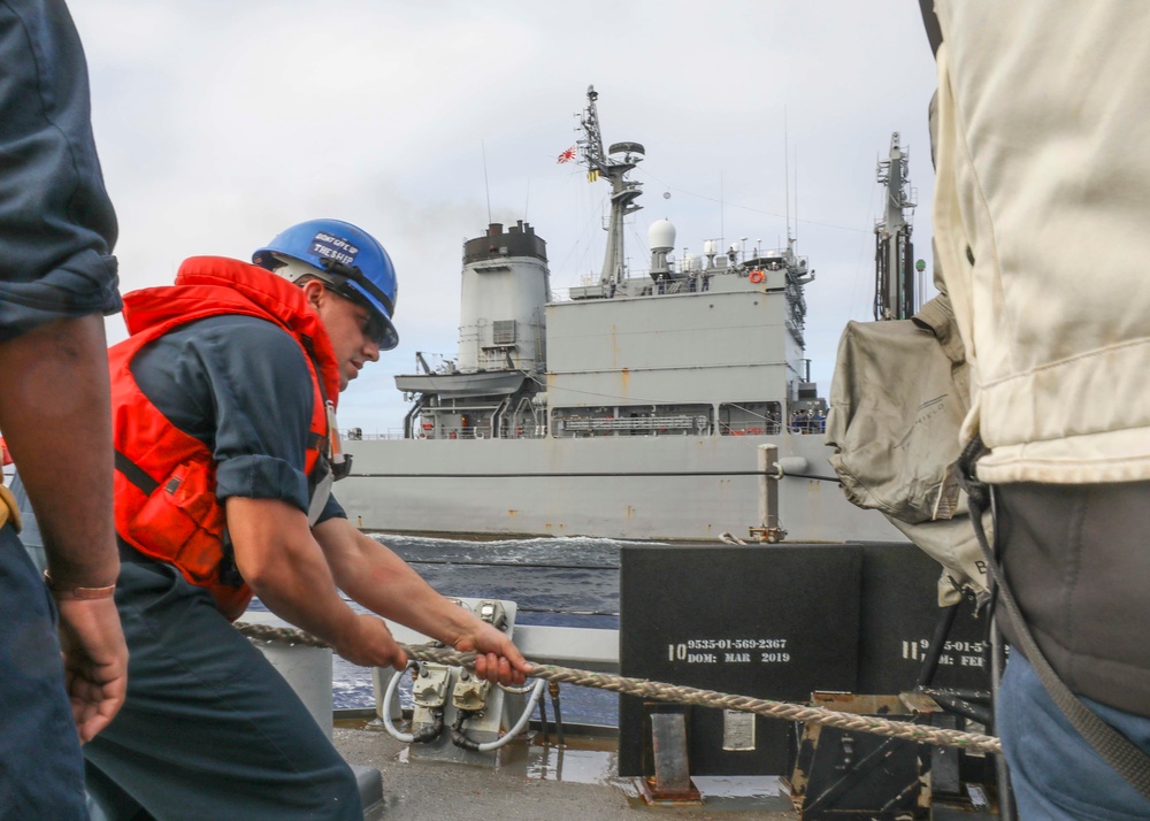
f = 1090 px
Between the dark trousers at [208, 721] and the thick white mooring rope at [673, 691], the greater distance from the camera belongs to the thick white mooring rope.
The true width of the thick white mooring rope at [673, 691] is 4 cm.
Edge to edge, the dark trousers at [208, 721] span 41 cm.
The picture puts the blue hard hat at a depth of 236 cm.
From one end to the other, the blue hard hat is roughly 29 cm.
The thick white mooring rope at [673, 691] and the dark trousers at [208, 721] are 114 cm apart.
